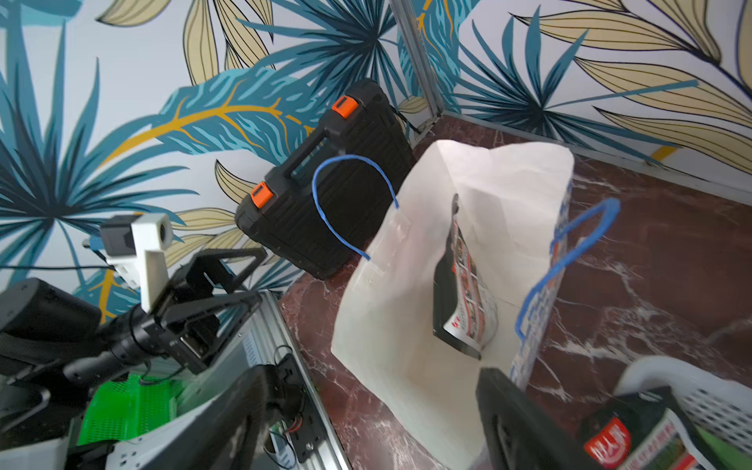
**What two moves in the plane normal to the approach direction would put the TCP in line with the red logo?**
Right: 24.0 centimeters, then down: 21.0 centimeters.

**Would the gripper still be short of the red logo after advancing 13 centimeters in the direction it points?**
No.

